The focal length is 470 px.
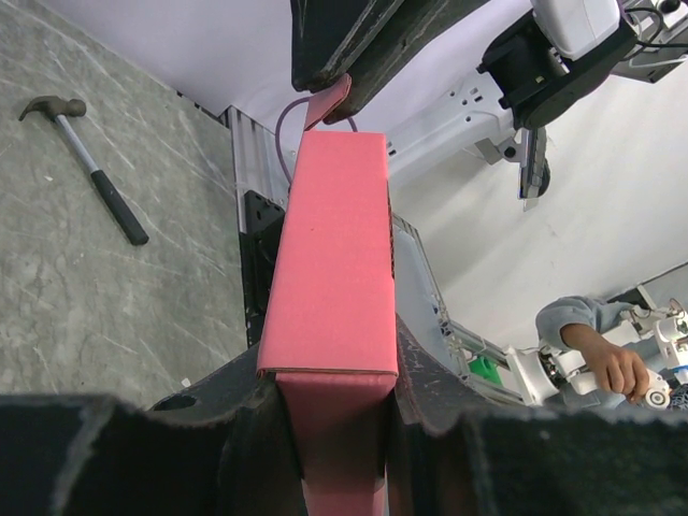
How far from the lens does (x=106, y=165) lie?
0.48 metres

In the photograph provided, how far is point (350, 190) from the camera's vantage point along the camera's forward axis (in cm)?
11.6

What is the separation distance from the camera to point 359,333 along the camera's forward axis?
86 millimetres

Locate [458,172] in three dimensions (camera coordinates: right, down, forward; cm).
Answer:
(31.6, -23.5, 126.4)

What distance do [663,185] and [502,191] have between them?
26.83 inches

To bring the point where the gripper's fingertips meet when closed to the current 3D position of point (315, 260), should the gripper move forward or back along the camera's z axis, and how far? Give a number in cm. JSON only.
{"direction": "back", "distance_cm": 4.9}

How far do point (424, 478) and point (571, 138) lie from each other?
1.42m

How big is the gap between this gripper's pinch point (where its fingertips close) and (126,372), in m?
0.30

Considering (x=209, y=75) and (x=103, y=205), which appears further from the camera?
(x=209, y=75)

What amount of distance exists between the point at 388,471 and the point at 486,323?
2.19 meters

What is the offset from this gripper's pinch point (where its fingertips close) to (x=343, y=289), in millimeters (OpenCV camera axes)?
(-2, -12, -55)

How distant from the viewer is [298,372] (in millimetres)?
82

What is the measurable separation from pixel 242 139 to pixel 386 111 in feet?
0.85

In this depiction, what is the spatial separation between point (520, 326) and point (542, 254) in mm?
651

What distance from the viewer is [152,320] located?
1.389ft

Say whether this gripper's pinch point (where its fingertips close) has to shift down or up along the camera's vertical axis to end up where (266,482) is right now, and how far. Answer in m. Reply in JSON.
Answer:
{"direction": "down", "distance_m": 0.019}

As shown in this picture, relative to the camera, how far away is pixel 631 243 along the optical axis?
1.90m

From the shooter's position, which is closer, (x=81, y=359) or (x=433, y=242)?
(x=81, y=359)

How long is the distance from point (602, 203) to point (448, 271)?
59.2 cm

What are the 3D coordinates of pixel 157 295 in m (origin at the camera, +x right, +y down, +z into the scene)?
(-0.175, 0.035, 0.445)

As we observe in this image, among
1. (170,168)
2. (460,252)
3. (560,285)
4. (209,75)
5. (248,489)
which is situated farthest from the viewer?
(560,285)

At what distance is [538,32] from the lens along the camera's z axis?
45.6 centimetres

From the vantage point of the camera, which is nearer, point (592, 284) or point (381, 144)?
point (381, 144)

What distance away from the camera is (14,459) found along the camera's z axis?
0.03 metres

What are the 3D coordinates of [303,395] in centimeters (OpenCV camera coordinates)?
(-0.7, 2.5, 8.5)

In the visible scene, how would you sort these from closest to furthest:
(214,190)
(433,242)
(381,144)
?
1. (381,144)
2. (214,190)
3. (433,242)

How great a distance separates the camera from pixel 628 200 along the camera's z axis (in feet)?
5.31
